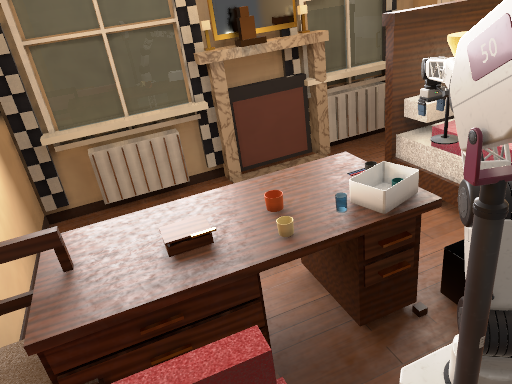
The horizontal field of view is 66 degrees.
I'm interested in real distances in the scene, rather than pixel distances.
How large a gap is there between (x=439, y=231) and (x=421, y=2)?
300.1 centimetres

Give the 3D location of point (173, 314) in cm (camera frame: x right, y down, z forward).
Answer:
(-34.9, 51.8, 167.9)

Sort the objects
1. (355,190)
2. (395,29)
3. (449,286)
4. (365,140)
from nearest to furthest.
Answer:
(355,190) < (449,286) < (395,29) < (365,140)

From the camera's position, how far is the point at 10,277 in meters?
2.621

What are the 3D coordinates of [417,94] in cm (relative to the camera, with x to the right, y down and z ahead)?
(147.1, -88.8, 361.4)

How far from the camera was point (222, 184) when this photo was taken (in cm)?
443.3

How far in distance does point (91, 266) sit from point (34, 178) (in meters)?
2.402

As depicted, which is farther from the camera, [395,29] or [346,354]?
[395,29]

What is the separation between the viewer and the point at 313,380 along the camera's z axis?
2.055 m

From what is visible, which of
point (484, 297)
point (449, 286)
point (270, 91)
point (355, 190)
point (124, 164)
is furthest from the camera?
point (270, 91)

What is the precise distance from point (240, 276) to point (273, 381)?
0.500m

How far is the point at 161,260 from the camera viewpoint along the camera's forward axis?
1.835 m

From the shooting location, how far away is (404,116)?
11.816 feet

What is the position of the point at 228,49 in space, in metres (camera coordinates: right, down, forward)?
(-0.269, -1.396, 3.886)

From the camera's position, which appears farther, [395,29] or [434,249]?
[395,29]

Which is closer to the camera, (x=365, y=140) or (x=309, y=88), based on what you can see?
(x=309, y=88)

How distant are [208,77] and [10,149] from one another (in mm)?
1951

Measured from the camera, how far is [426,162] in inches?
134.82

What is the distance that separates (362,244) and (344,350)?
637 millimetres

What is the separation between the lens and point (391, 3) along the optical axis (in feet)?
14.900

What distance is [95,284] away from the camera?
5.693 feet

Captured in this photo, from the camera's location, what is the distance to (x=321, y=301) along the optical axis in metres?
2.567

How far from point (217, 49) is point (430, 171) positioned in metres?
2.322
